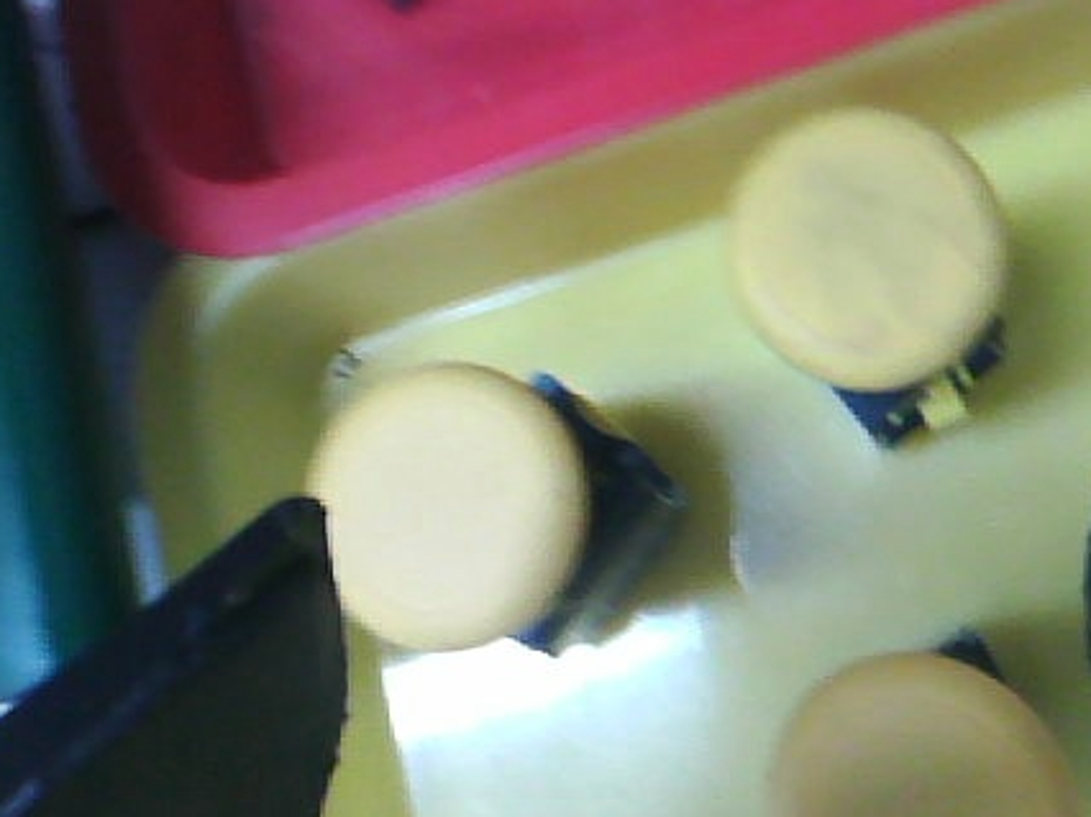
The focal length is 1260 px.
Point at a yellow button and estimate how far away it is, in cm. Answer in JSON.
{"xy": [444, 472], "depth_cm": 16.9}
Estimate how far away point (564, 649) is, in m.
0.217
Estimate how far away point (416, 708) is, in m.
0.241
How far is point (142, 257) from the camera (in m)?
0.244
